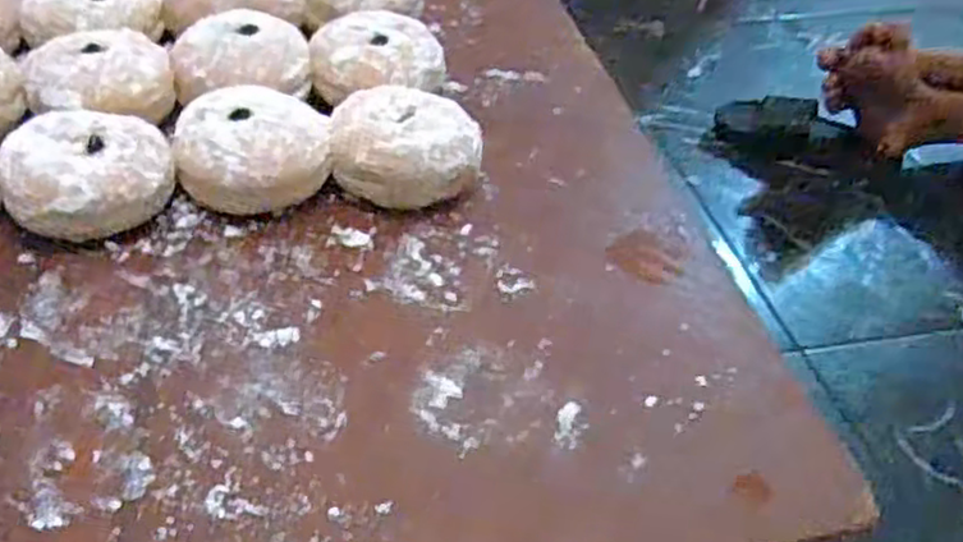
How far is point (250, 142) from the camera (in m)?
0.476
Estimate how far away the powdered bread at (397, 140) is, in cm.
51.0
